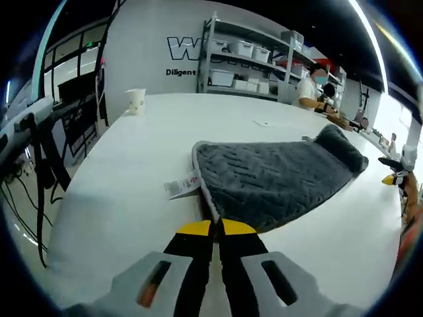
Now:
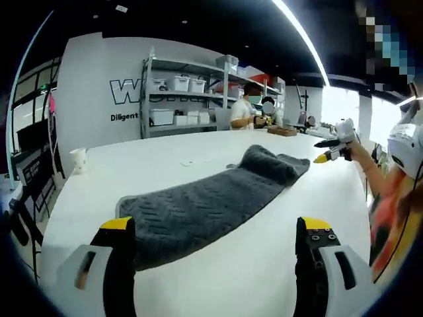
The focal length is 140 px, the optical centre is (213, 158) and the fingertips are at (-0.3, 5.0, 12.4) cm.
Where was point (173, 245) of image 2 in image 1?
[276, 209]
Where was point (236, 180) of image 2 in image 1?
[317, 153]
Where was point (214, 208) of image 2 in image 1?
[305, 175]
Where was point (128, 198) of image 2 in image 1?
[207, 143]
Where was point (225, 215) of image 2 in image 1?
[316, 185]
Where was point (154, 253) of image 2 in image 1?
[254, 219]
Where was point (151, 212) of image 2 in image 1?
[240, 165]
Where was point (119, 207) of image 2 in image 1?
[196, 152]
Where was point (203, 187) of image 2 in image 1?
[290, 150]
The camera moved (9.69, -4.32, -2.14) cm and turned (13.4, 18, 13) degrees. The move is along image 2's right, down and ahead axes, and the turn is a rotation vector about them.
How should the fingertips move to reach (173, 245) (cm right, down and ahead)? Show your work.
Same point in image 1: (276, 209)
Lens distortion: too large to triangulate
Depth ≈ 16.0 cm
Right of the camera ≈ -5.6 cm
Down from the camera ≈ 12.0 cm
Offset = (right, down, depth) - fingertips = (-5.6, 12.0, 16.0) - (-0.3, 5.0, 12.4) = (-5.3, 7.0, 3.6) cm
Would the fingertips close on that exact spot? no
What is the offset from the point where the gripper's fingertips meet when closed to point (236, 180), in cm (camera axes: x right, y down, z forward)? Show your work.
Same point in image 1: (317, 153)
Lens distortion: too large to triangulate
Depth ≈ 35.9 cm
Right of the camera ≈ 6.0 cm
Down from the camera ≈ 5.8 cm
Offset = (right, down, depth) - fingertips = (6.0, 5.8, 35.9) - (-0.3, 5.0, 12.4) = (6.3, 0.8, 23.5) cm
Would the fingertips close on that exact spot? no
